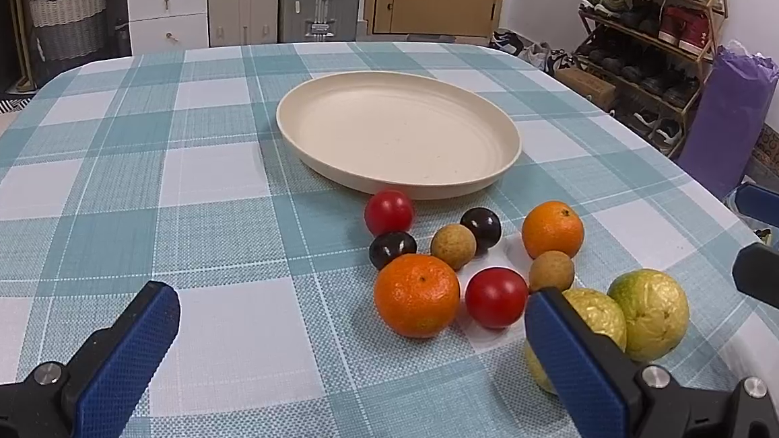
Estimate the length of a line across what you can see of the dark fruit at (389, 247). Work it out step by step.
True span ≈ 3.0 cm
Edges: (369, 258), (412, 237)
Apparent span = sqrt((412 - 369)^2 + (258 - 237)^2) = 48 px
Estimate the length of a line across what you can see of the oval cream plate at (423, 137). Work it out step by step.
True span ≈ 22.8 cm
Edges: (277, 119), (520, 149)
Apparent span = sqrt((520 - 277)^2 + (149 - 119)^2) = 245 px
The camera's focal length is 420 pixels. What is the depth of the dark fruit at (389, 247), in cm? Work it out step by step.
Distance = focal length * true span / apparent span = 420 * 3.0 / 48 = 26.2 cm
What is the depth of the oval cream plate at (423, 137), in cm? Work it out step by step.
Distance = focal length * true span / apparent span = 420 * 22.8 / 245 = 39.1 cm
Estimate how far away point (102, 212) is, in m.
0.285
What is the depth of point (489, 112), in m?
0.426
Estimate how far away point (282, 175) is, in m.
0.350
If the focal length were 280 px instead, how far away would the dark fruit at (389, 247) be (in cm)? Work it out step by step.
Distance = focal length * true span / apparent span = 280 * 3.0 / 48 = 17.5 cm
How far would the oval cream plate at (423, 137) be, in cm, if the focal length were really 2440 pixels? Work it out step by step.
Distance = focal length * true span / apparent span = 2440 * 22.8 / 245 = 227.1 cm
